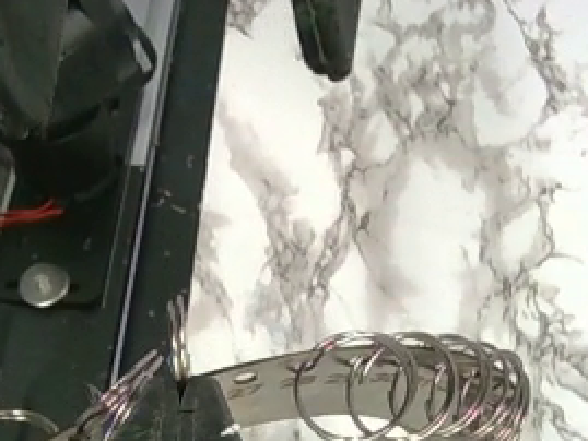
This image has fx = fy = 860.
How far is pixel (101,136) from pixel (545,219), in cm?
It comes to 27 centimeters.

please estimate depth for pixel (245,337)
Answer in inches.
The camera is 19 inches from pixel (245,337).

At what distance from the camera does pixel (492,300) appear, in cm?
About 50 centimeters.

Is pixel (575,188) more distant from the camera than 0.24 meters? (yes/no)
yes

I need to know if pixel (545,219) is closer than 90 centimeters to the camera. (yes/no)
yes

